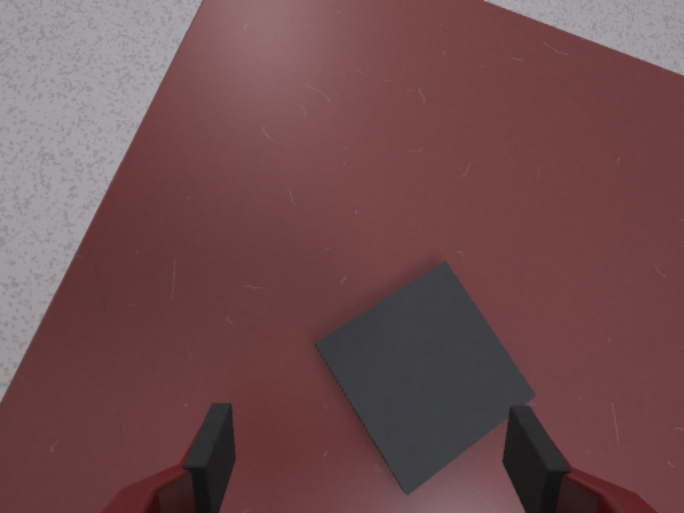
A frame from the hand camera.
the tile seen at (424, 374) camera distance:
22.6 cm
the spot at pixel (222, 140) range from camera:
25.0 cm
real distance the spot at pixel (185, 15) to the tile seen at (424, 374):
123.1 cm
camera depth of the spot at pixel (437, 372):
22.8 cm
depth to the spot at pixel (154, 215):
23.4 cm
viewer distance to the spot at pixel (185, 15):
114.4 cm
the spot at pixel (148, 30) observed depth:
112.0 cm
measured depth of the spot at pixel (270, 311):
23.0 cm
